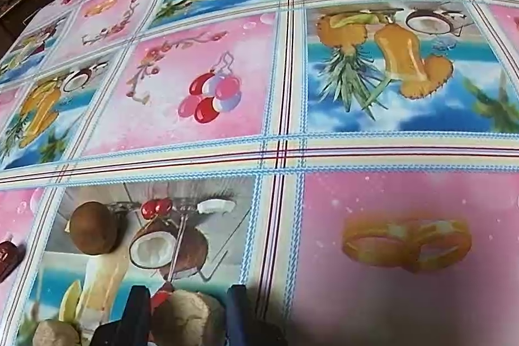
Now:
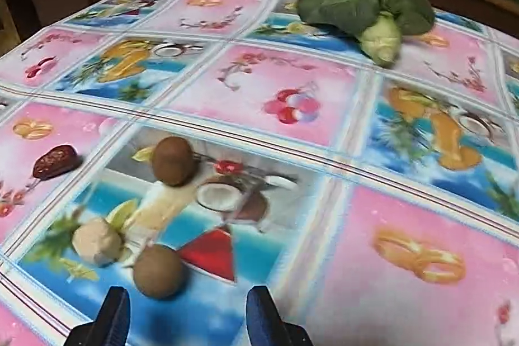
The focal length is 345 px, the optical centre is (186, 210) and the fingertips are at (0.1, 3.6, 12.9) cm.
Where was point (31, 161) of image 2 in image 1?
out of view
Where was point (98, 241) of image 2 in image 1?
out of view
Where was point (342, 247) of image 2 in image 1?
[304, 269]
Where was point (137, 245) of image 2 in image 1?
[91, 332]
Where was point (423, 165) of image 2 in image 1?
[383, 108]
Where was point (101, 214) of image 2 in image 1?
[53, 307]
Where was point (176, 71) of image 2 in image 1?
[86, 103]
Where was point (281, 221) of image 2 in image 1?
[226, 258]
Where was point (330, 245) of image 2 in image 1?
[288, 271]
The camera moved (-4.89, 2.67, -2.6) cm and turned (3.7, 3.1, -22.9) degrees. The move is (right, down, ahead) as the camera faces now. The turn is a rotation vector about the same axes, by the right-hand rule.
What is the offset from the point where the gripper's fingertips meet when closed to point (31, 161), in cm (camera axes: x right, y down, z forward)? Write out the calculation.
In image 1: out of view, so can't triangulate
Estimated depth ≈ 23.5 cm
Right of the camera ≈ -11.4 cm
Down from the camera ≈ -3.6 cm
From the fingertips = (right, down, depth) - fingertips = (-11.4, -3.6, 23.5) - (0.1, 3.6, 12.9) = (-11.5, -7.2, 10.6) cm
Between the fingers? no
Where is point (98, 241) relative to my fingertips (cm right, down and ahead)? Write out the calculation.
In image 1: out of view, so can't triangulate
Estimated depth ≈ 16.4 cm
Right of the camera = (x - centre x) · depth / focal length = (98 - 186) · 16.4 / 345 = -4.2 cm
Down from the camera = (y - centre y) · depth / focal length = (241 - 210) · 16.4 / 345 = 1.5 cm
From the fingertips = (right, down, depth) - fingertips = (-4.2, 1.5, 16.4) - (0.1, 3.6, 12.9) = (-4.3, -2.1, 3.5) cm
Between the fingers? no
